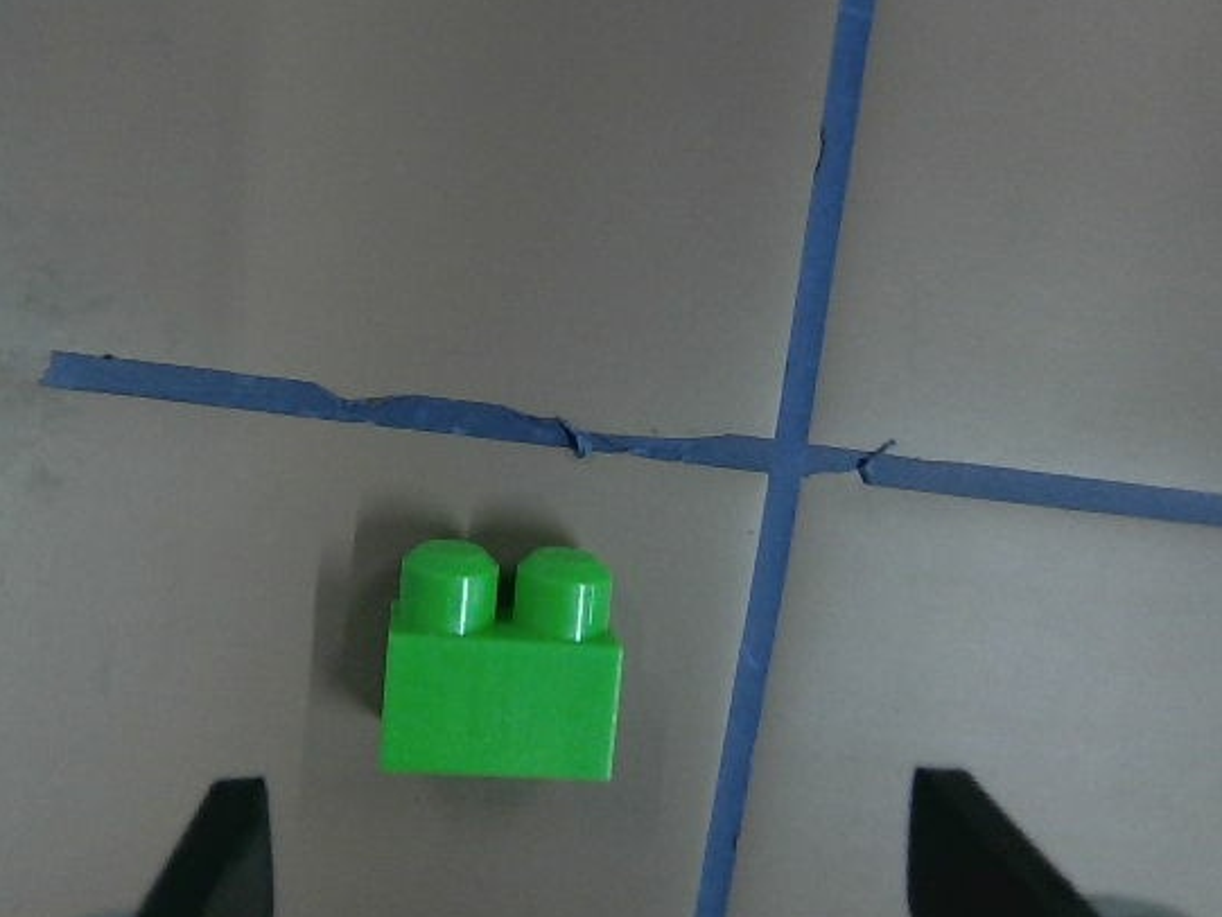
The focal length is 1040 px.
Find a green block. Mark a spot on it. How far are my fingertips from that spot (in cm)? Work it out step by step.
Where the fingertips would meet: at (586, 805), depth ≈ 16.0 cm
Green block: at (493, 696), depth ≈ 27.8 cm
Ahead = object depth − fingertip depth = 27.8 − 16.0 = 11.8 cm
Right of the fingertips ≈ -1.7 cm
Down from the fingertips ≈ 1.5 cm
Distance = √(ahead² + right² + down²) = √(11.8² + (-1.7)² + 1.5²) = 12.0 cm
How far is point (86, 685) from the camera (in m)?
0.303
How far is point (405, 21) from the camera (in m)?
0.281
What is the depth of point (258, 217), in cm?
28.7
